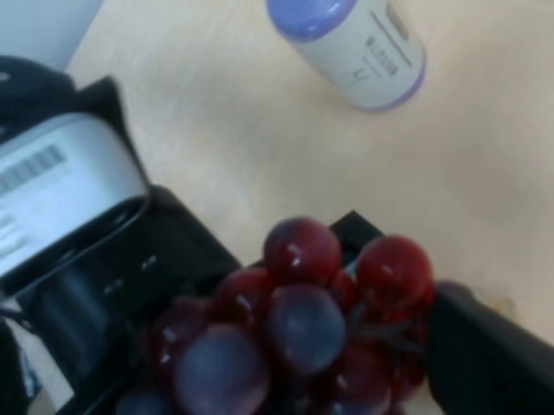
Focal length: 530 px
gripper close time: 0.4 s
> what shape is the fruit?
round, like little balls
> Next, the distance between the spot at [166, 32] and the blue lid @ [313, 15]. Use cm.
Roughly 19.4cm in a straight line.
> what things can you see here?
grapes, a white and purple-blue container, black gripper parts, a pale tabletop
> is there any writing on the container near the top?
yes, there's some dark writing on its side.
> If I drew a straight line from the spot at [327, 60] to the spot at [173, 15], how long would it be? Use cm.
The distance is about 18.2cm.
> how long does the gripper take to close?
it takes 0.4 s to close.
